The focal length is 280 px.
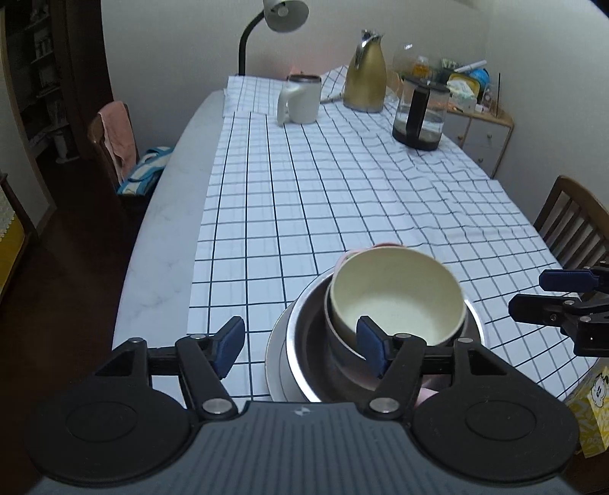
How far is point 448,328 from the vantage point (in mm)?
196

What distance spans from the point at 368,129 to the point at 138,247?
657mm

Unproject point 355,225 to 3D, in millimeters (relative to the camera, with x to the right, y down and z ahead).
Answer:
(87, -45, 452)

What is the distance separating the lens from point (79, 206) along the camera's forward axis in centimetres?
163.5

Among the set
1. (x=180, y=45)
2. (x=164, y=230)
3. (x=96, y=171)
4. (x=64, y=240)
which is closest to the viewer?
(x=164, y=230)

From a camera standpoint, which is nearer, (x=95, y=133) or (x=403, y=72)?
(x=95, y=133)

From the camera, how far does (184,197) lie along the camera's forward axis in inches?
19.15

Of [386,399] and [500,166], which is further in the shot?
[500,166]

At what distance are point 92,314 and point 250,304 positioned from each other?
48.63 inches

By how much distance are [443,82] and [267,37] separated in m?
0.828

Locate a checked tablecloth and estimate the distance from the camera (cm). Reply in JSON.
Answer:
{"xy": [324, 198], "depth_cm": 49.7}

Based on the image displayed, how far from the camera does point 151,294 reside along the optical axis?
13.48 inches

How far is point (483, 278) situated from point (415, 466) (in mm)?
439

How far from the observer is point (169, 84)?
39.27 inches

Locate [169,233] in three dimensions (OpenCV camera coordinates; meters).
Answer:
(-0.211, -0.032, 0.423)

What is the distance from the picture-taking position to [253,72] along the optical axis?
1048 millimetres

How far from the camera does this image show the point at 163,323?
1.036 ft
